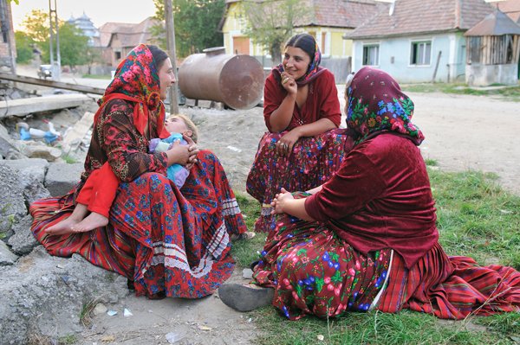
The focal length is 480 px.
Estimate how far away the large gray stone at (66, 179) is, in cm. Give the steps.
Opposite edges: (44, 179), (80, 179)
True size: about 31.0 cm
Size in pixels = 80 - 44 = 36 px
Distance from the camera = focal length * true size / size in pixels = 480 * 31.0 / 36 = 413.3 cm
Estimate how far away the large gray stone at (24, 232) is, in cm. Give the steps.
Opposite edges: (7, 243), (32, 221)
True size: about 21.8 cm
Size in pixels = sqrt((32 - 7)^2 + (243 - 221)^2) = 33 px
Distance from the camera = focal length * true size / size in pixels = 480 * 21.8 / 33 = 317.1 cm
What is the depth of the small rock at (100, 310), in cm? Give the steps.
Opposite edges: (93, 310), (107, 310)
True size: about 8.5 cm
Size in pixels = 107 - 93 = 14 px
Distance from the camera = focal length * true size / size in pixels = 480 * 8.5 / 14 = 291.4 cm
